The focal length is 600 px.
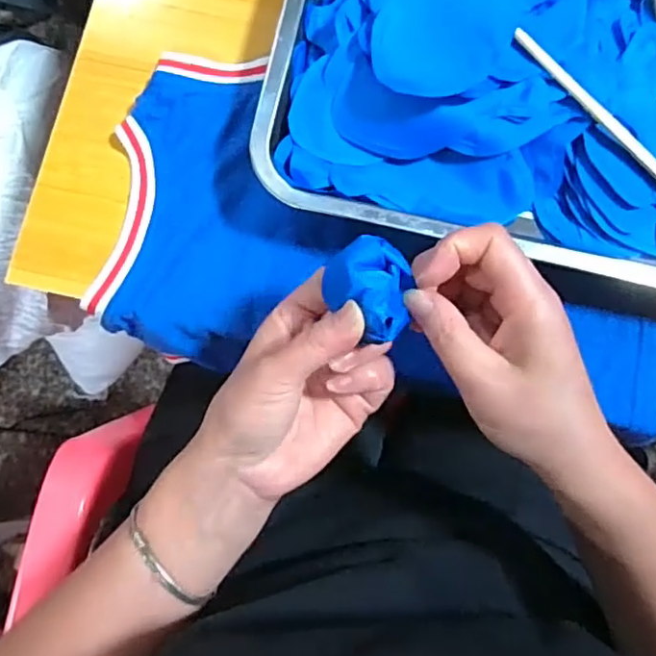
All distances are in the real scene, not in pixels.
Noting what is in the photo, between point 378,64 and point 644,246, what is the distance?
199 millimetres

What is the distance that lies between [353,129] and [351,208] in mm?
53

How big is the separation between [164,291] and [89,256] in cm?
5.8

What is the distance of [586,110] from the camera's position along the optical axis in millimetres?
343

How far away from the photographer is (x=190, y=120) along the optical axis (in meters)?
0.380

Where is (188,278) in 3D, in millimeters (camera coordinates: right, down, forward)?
(-89, -35, 378)

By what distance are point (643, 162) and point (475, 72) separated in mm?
118

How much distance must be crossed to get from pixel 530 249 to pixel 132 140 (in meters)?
0.264

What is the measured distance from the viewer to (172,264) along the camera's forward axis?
1.236 feet

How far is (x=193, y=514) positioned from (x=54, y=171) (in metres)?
0.244

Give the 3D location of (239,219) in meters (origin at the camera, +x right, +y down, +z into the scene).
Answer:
(-0.057, -0.073, 0.379)

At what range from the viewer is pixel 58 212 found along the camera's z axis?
389 mm

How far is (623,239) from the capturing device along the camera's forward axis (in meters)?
0.367

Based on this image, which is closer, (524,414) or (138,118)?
(524,414)

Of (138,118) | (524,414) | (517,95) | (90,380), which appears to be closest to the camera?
(524,414)

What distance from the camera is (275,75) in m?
0.342

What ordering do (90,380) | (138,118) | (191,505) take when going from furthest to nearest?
(90,380), (138,118), (191,505)

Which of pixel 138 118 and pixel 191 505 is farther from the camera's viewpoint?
pixel 138 118

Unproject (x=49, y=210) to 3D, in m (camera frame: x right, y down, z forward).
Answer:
(-0.184, -0.081, 0.388)

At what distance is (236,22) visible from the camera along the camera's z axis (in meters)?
0.401

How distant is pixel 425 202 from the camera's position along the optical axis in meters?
0.359

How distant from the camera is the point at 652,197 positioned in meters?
0.356
